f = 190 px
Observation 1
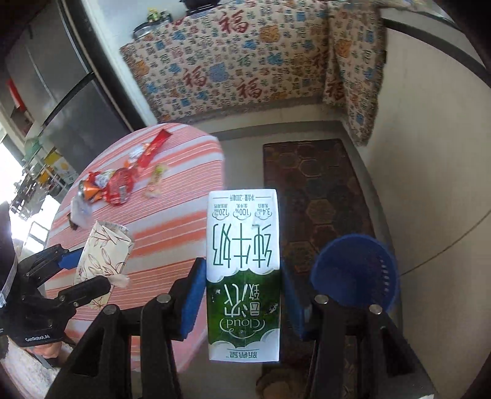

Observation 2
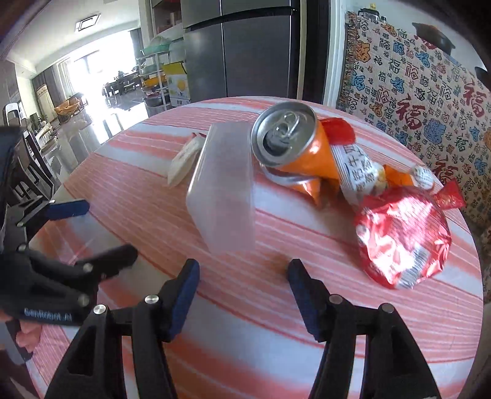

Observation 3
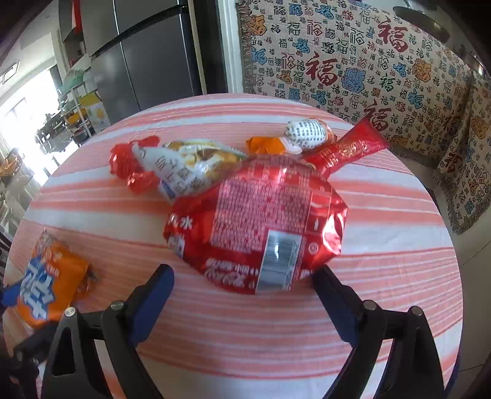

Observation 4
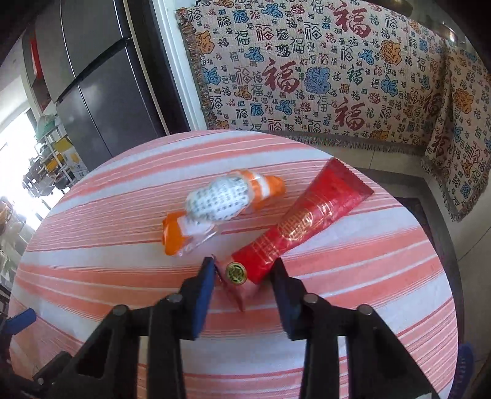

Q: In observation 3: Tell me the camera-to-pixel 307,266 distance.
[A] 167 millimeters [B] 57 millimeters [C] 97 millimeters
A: C
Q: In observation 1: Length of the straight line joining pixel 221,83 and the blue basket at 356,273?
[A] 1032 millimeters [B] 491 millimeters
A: A
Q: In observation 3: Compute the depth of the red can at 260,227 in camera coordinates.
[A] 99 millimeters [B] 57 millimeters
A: A
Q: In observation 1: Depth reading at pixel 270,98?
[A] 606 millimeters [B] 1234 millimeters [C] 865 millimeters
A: C
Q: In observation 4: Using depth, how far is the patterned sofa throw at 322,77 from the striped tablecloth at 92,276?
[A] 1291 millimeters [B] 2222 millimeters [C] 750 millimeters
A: C
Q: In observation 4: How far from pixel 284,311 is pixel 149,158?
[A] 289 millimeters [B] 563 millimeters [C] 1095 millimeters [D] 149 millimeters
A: A
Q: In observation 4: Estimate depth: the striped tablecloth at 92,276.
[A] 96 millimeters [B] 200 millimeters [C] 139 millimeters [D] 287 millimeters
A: C
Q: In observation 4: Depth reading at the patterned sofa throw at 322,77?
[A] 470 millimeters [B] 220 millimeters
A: A
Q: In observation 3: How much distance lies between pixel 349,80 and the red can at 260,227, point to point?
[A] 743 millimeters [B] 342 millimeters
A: A
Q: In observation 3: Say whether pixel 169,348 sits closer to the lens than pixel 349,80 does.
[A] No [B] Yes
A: B
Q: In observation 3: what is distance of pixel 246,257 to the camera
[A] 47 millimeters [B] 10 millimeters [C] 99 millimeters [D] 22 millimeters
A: C
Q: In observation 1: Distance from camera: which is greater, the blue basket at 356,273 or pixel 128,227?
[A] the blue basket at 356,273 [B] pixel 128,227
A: A
